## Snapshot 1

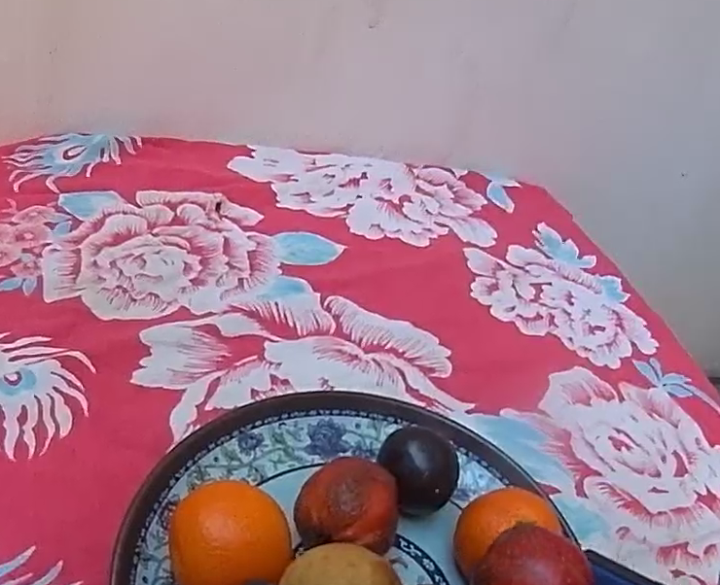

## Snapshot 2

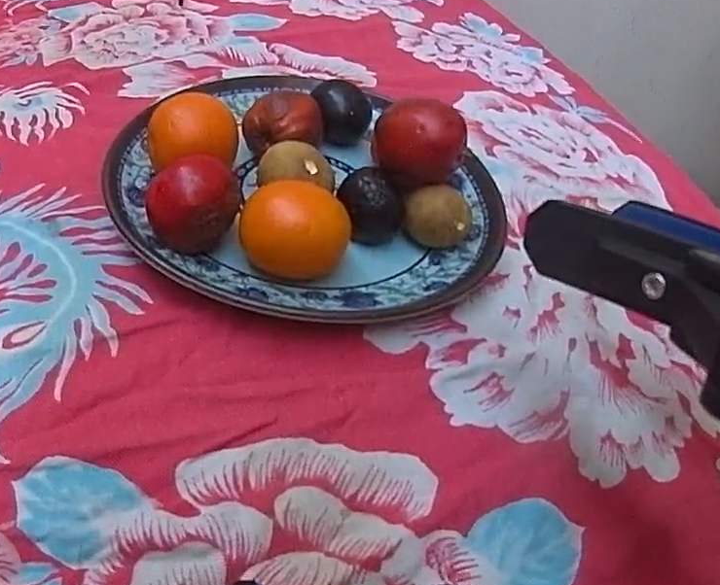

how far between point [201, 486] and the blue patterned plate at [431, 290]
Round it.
Straight line: 4 inches.

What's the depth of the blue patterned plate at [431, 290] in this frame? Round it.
Around 8 inches.

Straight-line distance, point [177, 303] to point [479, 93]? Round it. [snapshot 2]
Roughly 10 inches.

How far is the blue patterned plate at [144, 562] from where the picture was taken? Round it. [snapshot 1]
The blue patterned plate at [144, 562] sits about 6 inches away.

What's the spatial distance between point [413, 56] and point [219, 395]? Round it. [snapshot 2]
approx 11 inches

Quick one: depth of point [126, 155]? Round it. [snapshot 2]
Looks like 8 inches.

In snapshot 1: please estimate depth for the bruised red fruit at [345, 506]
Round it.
The camera is 6 inches from the bruised red fruit at [345, 506].

